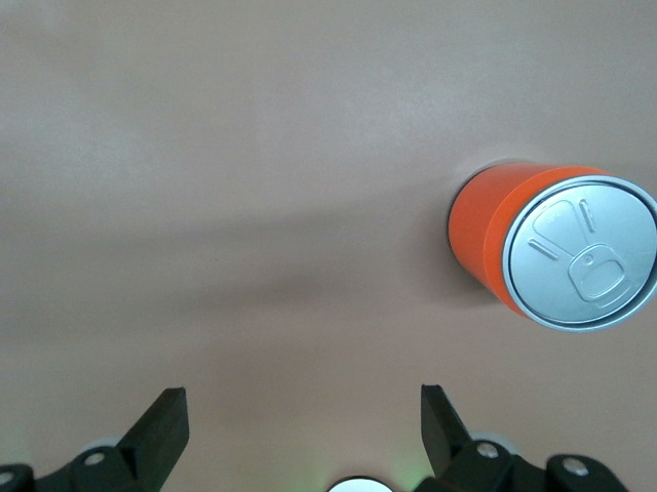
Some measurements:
End effector frame, image vertical: up or down toward the grey lid seen at (543, 252)? -> Up, in the image.
180 millimetres forward along the gripper axis — would that still leave it short of the grey lid seen at (543, 252)? Write 1 for yes and 0 for no. -> 1
Lateral offset direction of the grey lid seen at (543, 252) relative to the TCP: left or right? -> My answer: right.
